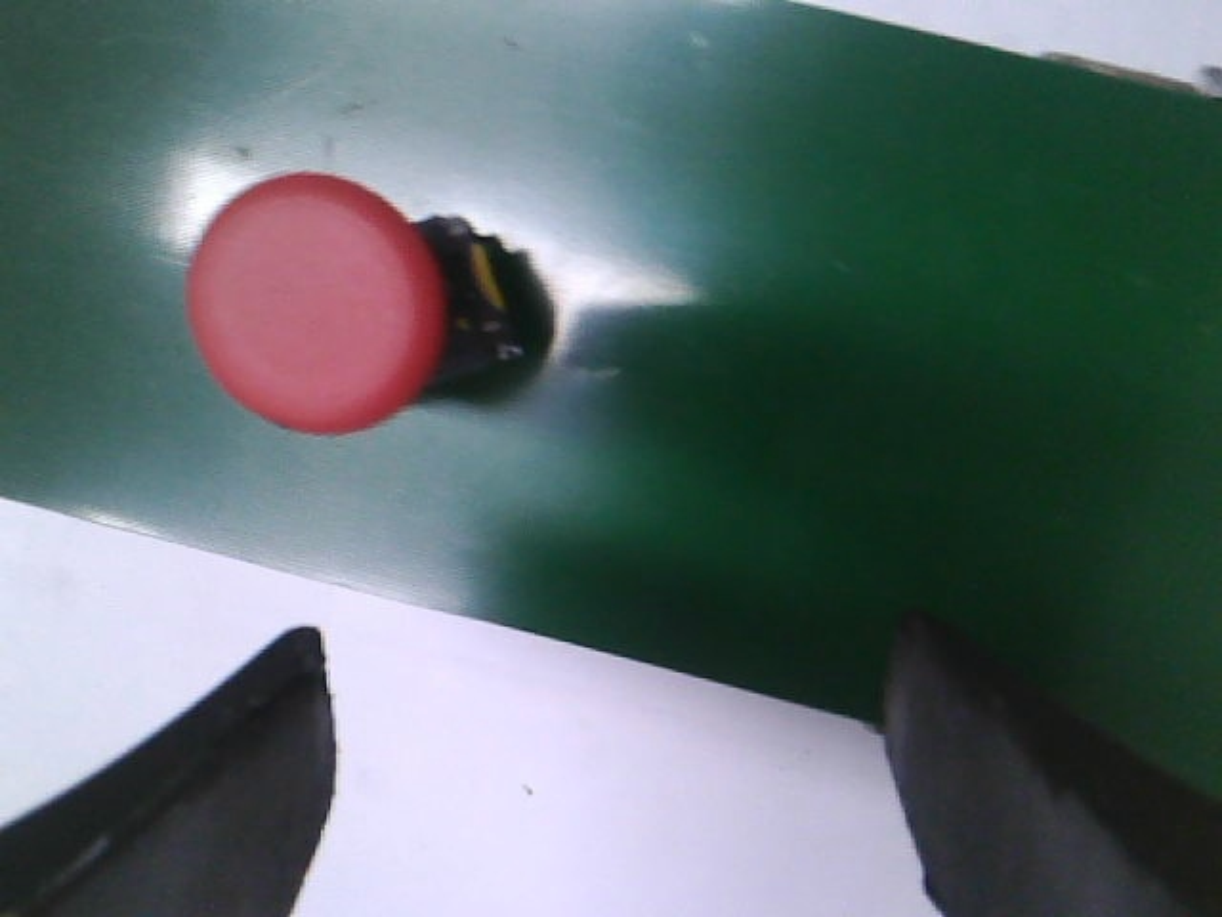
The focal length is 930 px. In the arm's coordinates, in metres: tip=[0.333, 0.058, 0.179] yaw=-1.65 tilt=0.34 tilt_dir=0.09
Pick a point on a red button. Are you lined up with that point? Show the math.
Red button: at (316, 291)
Spot straight below the gripper: (642, 570)
Gap right in the picture ≈ -0.041 m
Gap up in the picture ≈ 0.053 m
Picture right, in the arm's axes = (cos(yaw), sin(yaw)) = (cos(-1.65), sin(-1.65)) = (-0.079, -0.997)
Picture up, in the arm's axes = (-sin(yaw), cos(yaw)) = (0.997, -0.079)
Move = gap right × picture right + gap up × picture up = -0.041 × (-0.079, -0.997) + 0.053 × (0.997, -0.079) = (0.056, 0.037) m
Goal = tip + move = (0.333, 0.058) + (0.056, 0.037) = (0.389, 0.095) m
Length of the move = √(0.056² + 0.037²) = 0.067 m
Lined up (within 0.02 m)? 0.067 ≥ 0.02, so no
